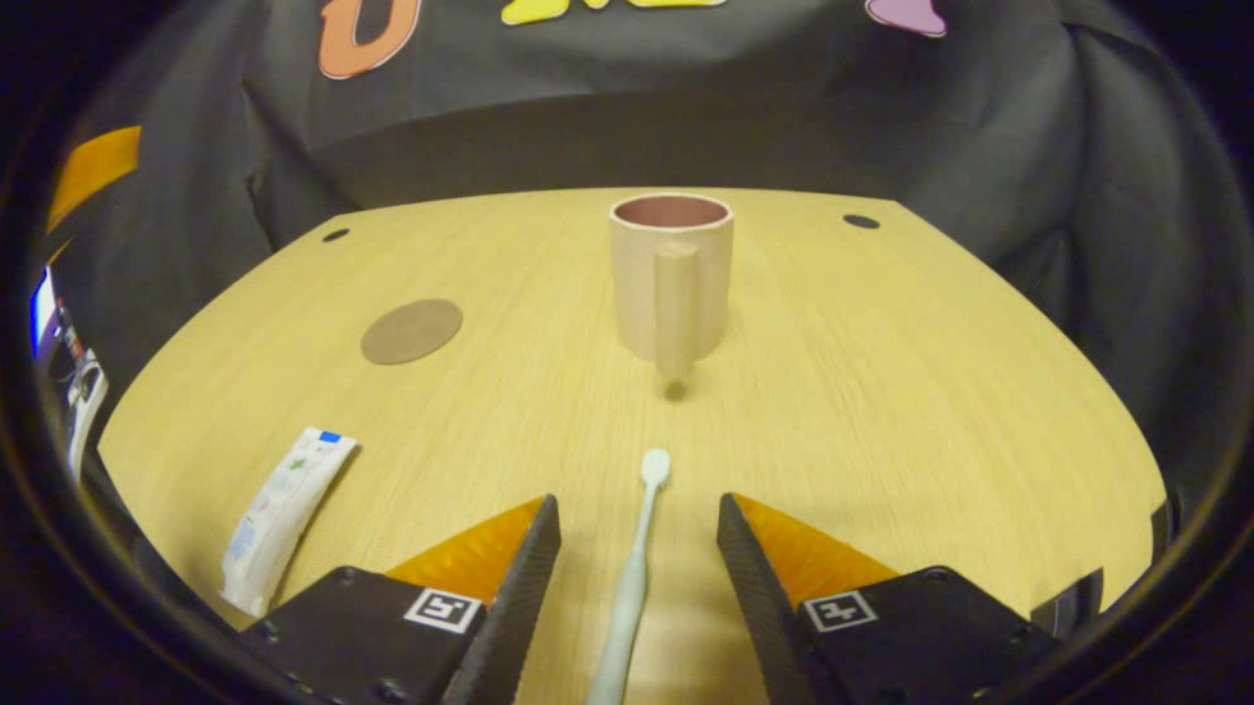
Is the cup at (660, 255)'s width under 17 centimeters?
(A) Yes (B) No
A
